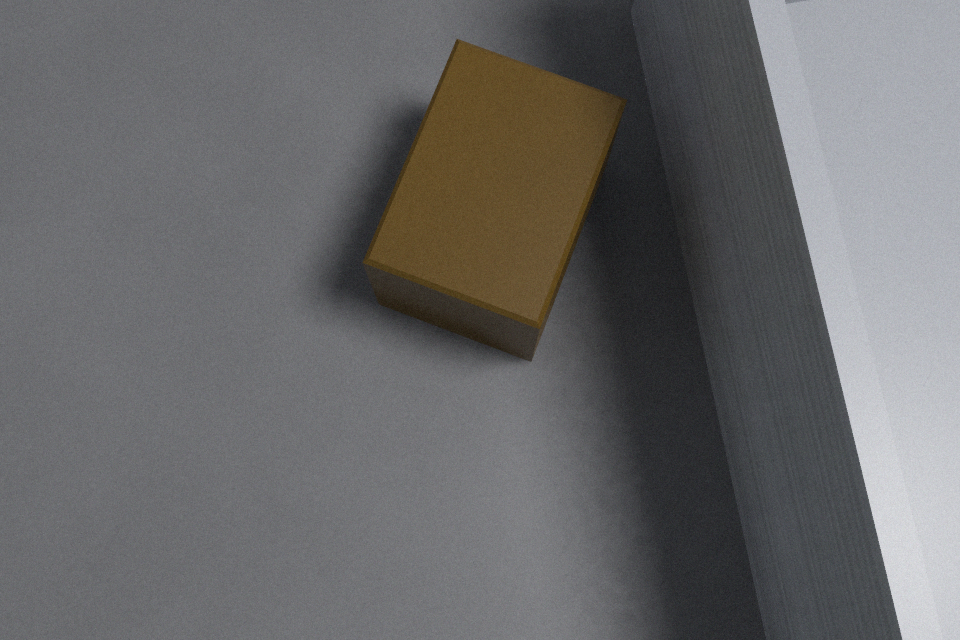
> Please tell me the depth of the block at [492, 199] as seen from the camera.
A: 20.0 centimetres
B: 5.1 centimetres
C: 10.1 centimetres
A
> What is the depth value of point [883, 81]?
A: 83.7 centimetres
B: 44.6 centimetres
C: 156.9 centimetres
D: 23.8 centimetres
D
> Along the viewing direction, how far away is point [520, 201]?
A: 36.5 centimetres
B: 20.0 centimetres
B
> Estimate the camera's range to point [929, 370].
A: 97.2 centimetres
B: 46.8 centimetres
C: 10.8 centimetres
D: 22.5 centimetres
D
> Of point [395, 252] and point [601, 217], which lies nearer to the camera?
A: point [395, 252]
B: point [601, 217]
A
